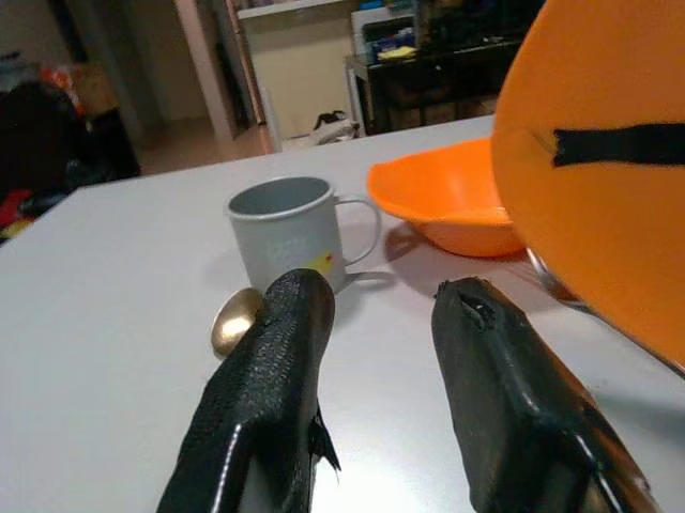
Question: Distance of the spot at column 185, row 377 from the lens?
Answer: 291mm

Question: What distance separates the spot at column 107, row 367 from the camera?
Answer: 315mm

Question: Give me the range from the camera to the spot at column 180, row 350.
Answer: 318mm

Question: closest to cam between the spot at column 351, row 302 and the spot at column 659, row 373?
Answer: the spot at column 659, row 373

